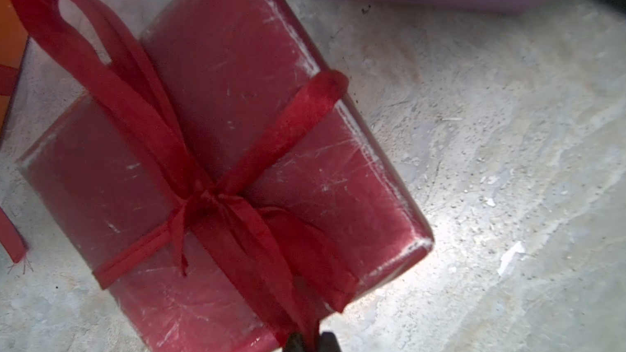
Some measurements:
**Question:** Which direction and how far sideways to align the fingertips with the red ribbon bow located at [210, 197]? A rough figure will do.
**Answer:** Left by 0.04 meters

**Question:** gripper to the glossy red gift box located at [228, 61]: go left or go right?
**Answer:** Left

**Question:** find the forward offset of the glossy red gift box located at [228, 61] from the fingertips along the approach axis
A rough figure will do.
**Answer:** 0.05 meters

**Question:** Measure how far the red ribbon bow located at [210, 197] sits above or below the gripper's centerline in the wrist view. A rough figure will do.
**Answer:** Up by 0.04 meters

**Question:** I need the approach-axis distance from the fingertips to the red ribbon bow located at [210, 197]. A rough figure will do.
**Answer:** 0.03 meters

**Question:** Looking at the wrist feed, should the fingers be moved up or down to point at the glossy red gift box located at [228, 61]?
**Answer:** Up

